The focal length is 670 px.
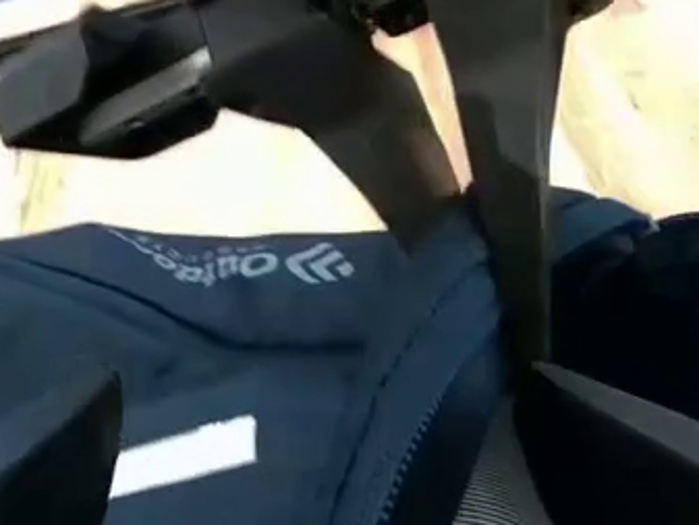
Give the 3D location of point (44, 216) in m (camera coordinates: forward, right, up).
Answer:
(0.448, -0.213, 0.032)

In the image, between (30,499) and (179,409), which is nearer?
(30,499)

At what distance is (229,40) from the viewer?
0.127 metres

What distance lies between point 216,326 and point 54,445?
0.190m

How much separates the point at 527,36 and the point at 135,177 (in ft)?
1.269

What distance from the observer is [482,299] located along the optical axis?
119 mm

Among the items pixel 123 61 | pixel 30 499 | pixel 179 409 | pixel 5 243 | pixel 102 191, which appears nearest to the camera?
pixel 30 499

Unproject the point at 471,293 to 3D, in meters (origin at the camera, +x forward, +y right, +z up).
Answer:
(0.120, 0.021, -0.005)

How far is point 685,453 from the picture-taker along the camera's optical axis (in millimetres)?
77

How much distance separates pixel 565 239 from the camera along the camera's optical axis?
0.139m

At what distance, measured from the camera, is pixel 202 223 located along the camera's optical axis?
1.382 feet

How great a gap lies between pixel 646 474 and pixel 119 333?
0.681ft

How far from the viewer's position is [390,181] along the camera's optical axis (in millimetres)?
131

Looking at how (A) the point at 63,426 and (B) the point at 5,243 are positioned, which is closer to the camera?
(A) the point at 63,426

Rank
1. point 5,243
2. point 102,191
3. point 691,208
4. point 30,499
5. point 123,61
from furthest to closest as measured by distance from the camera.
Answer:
point 102,191, point 691,208, point 5,243, point 123,61, point 30,499

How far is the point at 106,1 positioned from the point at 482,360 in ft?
2.069

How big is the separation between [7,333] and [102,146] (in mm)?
109

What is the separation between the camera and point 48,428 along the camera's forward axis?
73mm

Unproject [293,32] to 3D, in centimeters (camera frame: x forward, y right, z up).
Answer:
(12.2, -1.0, 4.2)

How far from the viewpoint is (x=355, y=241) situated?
0.974 feet

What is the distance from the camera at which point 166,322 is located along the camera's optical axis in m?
0.256

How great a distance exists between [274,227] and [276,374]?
0.571 ft

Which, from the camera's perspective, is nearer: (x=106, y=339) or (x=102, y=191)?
(x=106, y=339)
